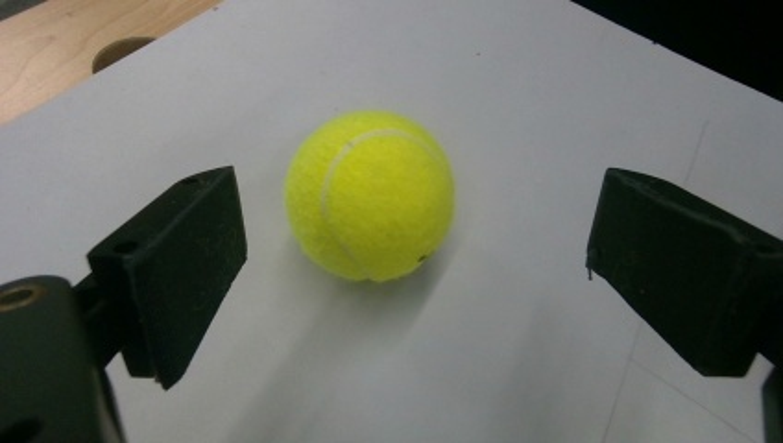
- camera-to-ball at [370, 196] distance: 0.128 meters
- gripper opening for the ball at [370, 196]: 0.061 meters
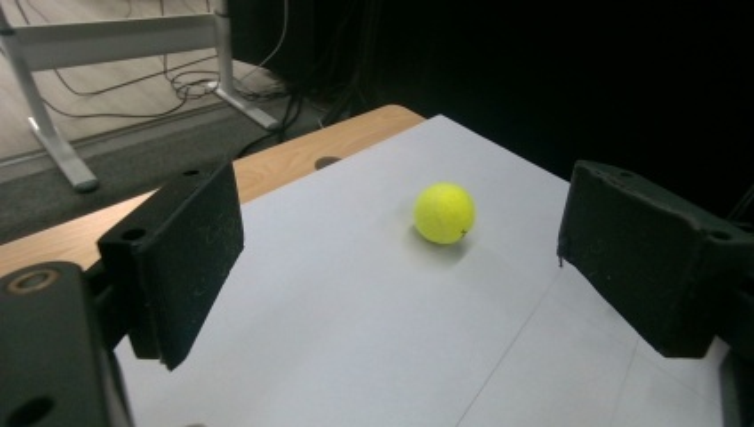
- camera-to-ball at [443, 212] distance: 0.393 meters
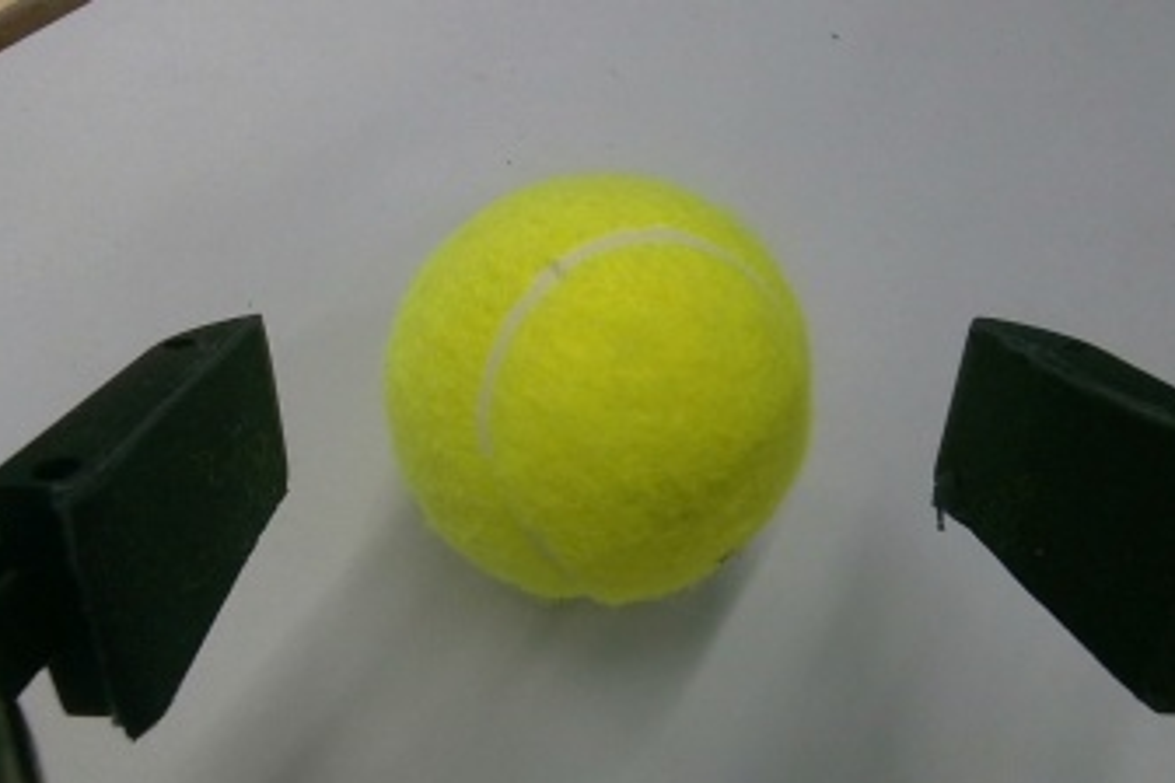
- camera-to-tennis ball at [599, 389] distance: 0.090 meters
